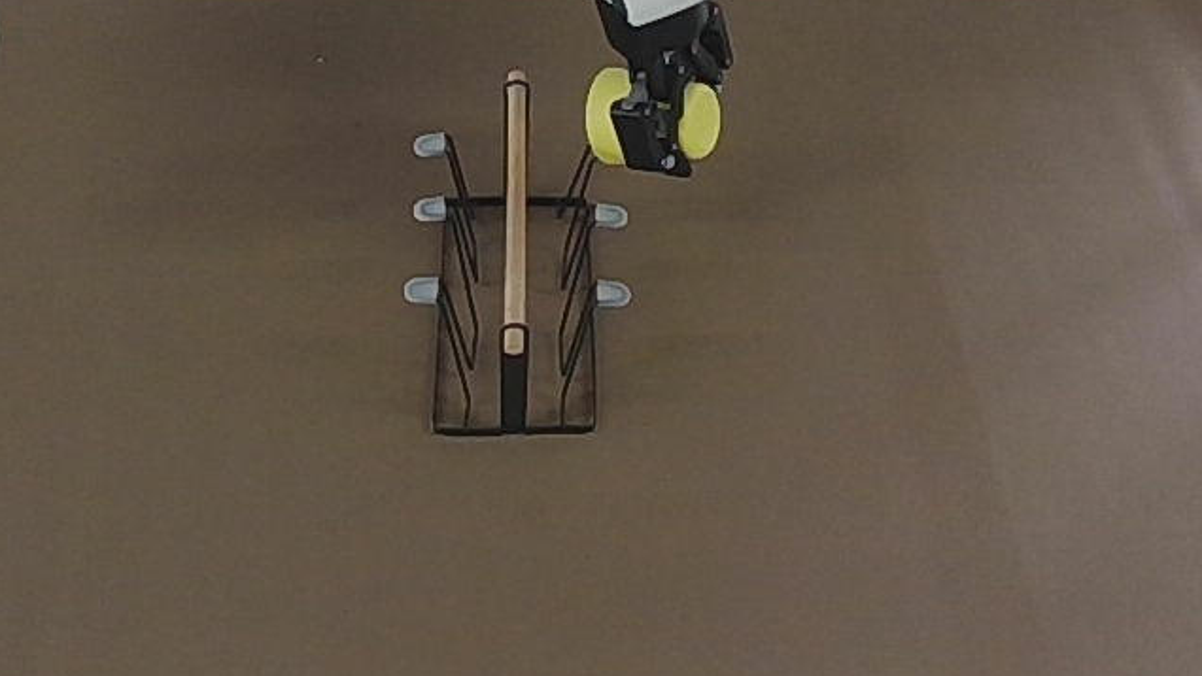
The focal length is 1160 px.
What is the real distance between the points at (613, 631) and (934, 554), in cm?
25.6
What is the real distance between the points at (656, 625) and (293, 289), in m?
0.413
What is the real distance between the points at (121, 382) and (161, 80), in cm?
33.3
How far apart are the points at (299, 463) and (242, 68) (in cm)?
43.3
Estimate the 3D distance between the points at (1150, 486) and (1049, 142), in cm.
34.8
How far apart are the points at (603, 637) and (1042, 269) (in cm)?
52.0
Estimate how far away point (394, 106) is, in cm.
114.3
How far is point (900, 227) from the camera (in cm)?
106.7
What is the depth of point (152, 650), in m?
0.841
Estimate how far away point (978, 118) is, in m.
1.143
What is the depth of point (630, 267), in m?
1.040
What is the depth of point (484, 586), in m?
0.873
